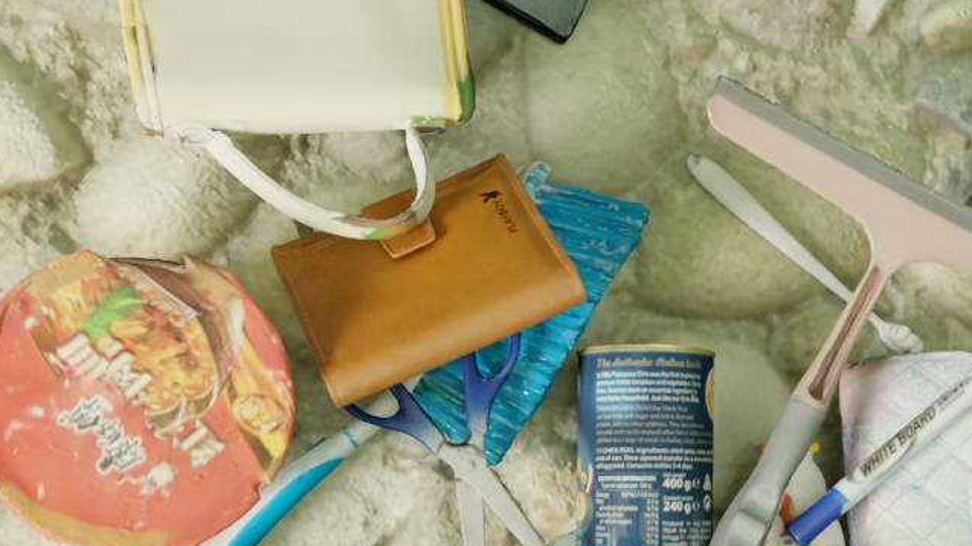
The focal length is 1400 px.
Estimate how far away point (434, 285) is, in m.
0.672
